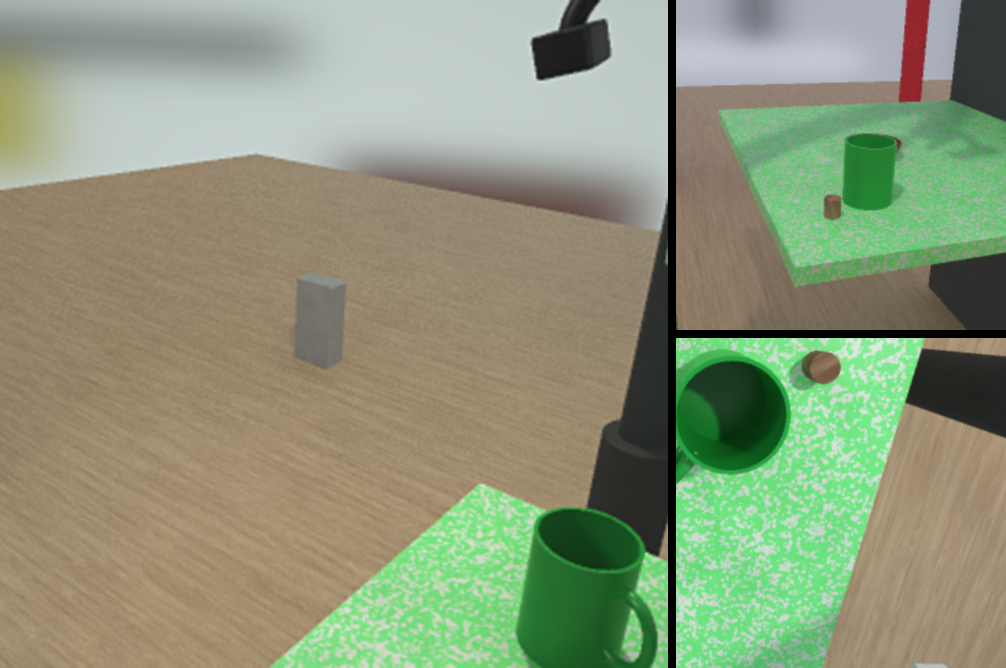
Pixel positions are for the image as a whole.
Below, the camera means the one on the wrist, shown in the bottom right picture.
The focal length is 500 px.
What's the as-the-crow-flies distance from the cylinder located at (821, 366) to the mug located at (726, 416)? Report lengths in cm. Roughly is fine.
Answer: ~9 cm
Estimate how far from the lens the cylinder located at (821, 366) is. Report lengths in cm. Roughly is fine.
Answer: ~39 cm
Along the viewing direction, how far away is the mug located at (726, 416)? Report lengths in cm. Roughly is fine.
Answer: ~40 cm
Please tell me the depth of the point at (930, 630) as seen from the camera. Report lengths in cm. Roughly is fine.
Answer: ~142 cm
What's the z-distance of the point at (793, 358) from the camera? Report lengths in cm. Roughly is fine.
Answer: ~41 cm
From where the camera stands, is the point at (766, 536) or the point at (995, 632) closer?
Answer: the point at (766, 536)
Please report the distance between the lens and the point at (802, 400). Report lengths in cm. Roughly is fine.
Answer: ~42 cm
